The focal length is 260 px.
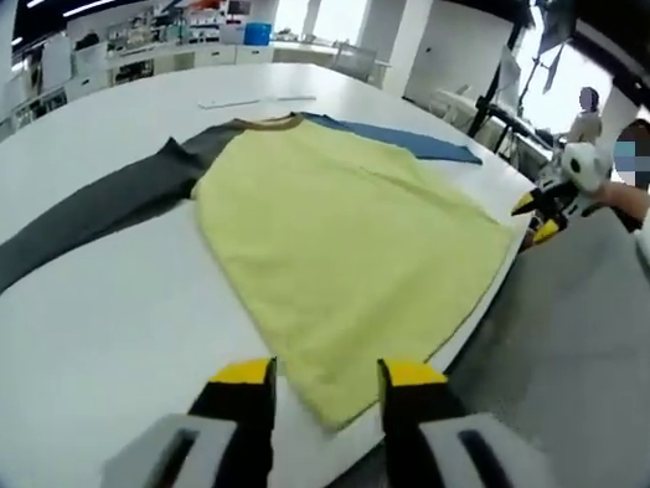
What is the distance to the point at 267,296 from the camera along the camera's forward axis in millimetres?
189

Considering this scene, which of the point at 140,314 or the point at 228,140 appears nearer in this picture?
the point at 140,314

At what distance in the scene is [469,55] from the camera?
3218mm

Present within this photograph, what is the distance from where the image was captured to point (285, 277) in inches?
8.02

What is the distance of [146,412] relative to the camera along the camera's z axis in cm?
10.6

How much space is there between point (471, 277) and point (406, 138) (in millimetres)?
360

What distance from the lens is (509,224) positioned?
1.190 feet

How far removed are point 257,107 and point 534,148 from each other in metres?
2.26

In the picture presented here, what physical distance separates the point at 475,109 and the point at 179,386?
242.0 cm

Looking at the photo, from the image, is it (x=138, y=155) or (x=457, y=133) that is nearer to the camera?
(x=138, y=155)

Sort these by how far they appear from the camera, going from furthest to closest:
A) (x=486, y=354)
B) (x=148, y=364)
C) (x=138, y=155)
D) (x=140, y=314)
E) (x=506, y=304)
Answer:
(x=138, y=155) > (x=506, y=304) > (x=486, y=354) > (x=140, y=314) > (x=148, y=364)

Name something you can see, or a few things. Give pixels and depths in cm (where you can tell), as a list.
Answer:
- round white desk (80, 358)
- yellow-bodied cloth shirt (340, 251): 23.5 cm

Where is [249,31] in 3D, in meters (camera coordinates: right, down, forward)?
(-0.754, -2.150, 1.914)

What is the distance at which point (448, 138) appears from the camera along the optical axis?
0.61m

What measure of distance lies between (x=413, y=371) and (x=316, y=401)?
7.2 centimetres

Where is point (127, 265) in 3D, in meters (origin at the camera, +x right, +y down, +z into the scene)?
(-0.170, 0.017, 0.177)

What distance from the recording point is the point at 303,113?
1.537 feet

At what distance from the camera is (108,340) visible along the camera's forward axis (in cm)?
12.9
